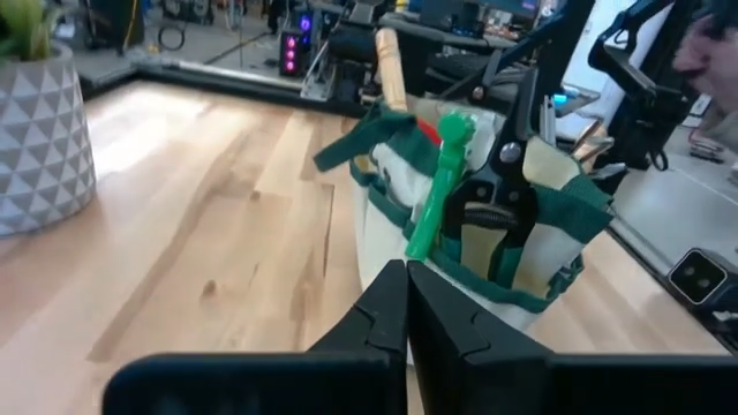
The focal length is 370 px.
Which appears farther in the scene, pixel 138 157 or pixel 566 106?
pixel 566 106

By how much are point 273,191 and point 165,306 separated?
0.18 m

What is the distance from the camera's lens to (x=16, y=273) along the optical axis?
0.829 feet

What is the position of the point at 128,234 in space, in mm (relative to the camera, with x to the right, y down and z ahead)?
(-203, 20, 309)

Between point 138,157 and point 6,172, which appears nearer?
point 6,172

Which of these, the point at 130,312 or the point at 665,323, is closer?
the point at 130,312

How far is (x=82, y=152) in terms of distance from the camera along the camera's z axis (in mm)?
308

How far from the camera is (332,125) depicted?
64.0cm

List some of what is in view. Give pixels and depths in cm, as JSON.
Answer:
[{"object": "green spray bottle", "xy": [439, 183], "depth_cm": 18.9}]

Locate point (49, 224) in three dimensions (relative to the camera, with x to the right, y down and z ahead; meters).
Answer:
(-0.259, 0.011, 0.296)

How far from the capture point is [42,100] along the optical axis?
0.26m

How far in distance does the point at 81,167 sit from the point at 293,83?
51.3 cm

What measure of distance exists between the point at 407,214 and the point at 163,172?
31.7 cm

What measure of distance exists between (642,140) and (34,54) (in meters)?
0.93

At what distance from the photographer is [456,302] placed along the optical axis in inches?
3.05

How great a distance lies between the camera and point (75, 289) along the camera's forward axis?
251mm

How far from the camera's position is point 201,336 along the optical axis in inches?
9.42

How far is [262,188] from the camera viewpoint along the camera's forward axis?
41.5 centimetres
